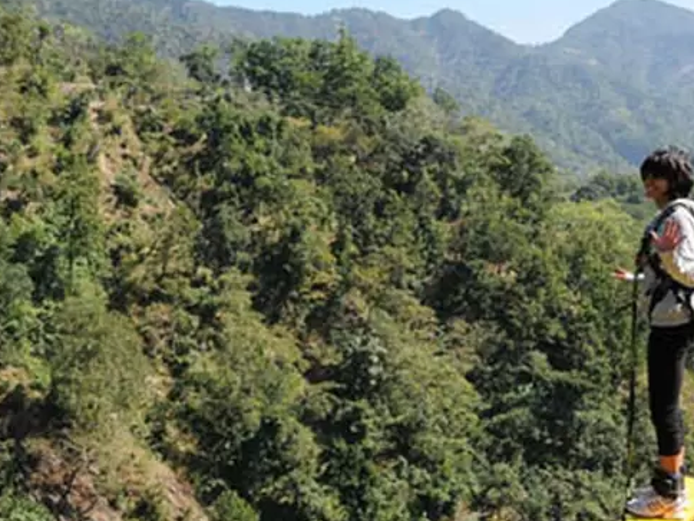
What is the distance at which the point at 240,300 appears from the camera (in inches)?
983

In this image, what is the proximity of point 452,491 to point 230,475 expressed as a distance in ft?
19.0

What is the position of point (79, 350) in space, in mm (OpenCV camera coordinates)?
(-5655, 1930, 20405)

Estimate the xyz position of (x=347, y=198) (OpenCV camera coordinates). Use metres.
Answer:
(0.05, -1.91, 28.90)

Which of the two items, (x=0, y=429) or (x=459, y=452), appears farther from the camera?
(x=459, y=452)

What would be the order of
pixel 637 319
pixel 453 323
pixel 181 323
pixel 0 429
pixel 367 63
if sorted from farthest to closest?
pixel 367 63
pixel 453 323
pixel 181 323
pixel 0 429
pixel 637 319

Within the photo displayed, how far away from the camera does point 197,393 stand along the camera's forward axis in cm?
2300

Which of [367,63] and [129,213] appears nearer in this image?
[129,213]

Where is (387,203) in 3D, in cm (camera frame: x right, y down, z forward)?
(135, -185, 2999)

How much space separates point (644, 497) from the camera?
3803mm

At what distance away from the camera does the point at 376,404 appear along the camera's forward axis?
24.0 metres

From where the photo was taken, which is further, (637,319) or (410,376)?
(410,376)

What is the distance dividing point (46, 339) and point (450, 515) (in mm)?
10849

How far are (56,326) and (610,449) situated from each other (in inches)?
589

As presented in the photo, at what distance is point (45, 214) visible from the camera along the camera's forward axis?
23.8m

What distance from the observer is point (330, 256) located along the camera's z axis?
2768 cm

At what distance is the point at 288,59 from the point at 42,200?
16.6 metres

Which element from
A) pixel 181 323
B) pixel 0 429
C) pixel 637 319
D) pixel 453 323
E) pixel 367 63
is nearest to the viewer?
pixel 637 319

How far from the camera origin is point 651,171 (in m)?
3.32

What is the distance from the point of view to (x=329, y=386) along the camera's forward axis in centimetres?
2426

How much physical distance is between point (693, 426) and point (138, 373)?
16220 mm

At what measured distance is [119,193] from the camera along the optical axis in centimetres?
2607

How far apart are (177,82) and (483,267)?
1329 centimetres
